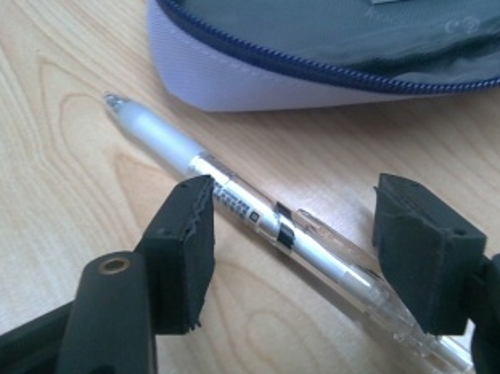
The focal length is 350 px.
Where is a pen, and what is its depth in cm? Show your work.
Location: (291, 230)
Edge pixels: (278, 246), (304, 212)
Size in pixels = √((304 − 278)² + (246 − 212)²) = 43 px
Real size ≈ 1.4 cm
Distance = focal length × real size / size in pixels = 350 × 1.4 / 43 = 11.4 cm
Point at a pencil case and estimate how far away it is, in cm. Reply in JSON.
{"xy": [354, 53], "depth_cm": 12.9}
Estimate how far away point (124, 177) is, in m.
0.12
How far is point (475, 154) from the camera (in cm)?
11.9
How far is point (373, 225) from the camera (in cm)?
10.8
